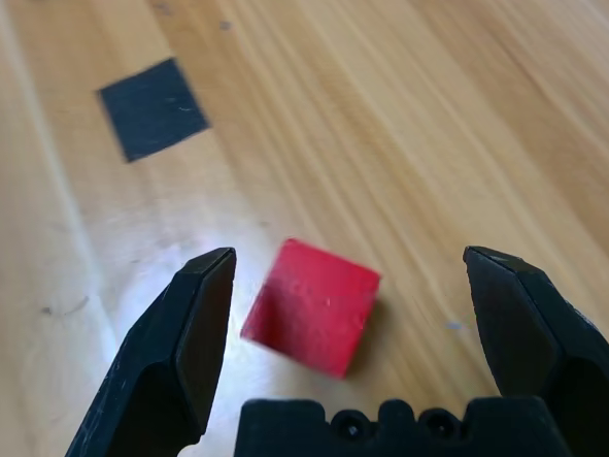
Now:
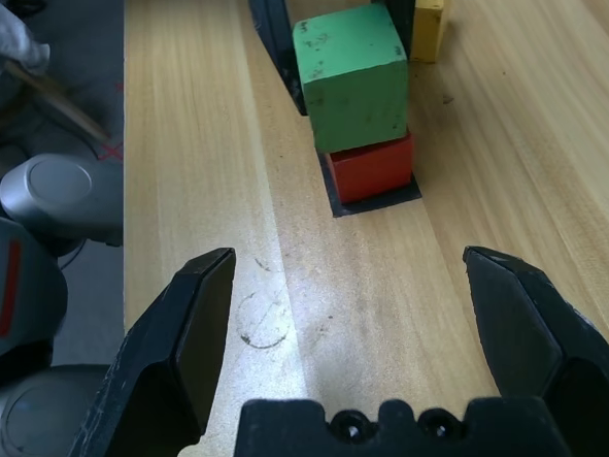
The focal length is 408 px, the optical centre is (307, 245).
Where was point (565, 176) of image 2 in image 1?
[338, 82]
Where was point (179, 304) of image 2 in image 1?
on the gripper
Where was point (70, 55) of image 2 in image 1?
out of view
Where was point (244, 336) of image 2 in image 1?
[45, 306]
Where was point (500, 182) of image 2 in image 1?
[281, 98]
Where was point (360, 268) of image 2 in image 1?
[156, 209]
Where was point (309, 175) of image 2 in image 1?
[90, 126]
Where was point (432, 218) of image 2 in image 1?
[220, 145]
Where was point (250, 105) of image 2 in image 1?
[12, 60]
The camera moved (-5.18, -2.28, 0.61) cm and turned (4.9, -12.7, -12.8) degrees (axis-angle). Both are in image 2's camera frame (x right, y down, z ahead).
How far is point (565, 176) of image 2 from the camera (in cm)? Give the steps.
Same point in image 1: (338, 82)
Lens distortion: small
With the camera's turn undone = (338, 82) rotated by (-4.9, 12.7, 12.8) degrees = (462, 135)
Parallax in x = 462 - 565 = -103 px
Pixels from centre = 462 - 307 = 155 px
Depth = (focal length × move right - pixels from centre × move ahead) / parallax = (408 × (-5.18) - 155 × 0.61) / (-103) = (-2113.44 - 94.55) / (-103) = -2207.99 / (-103) = 21.4 cm
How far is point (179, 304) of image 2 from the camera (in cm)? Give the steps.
Same point in image 1: it moves with the camera, so can't triangulate
Depth ≈ 9.0 cm
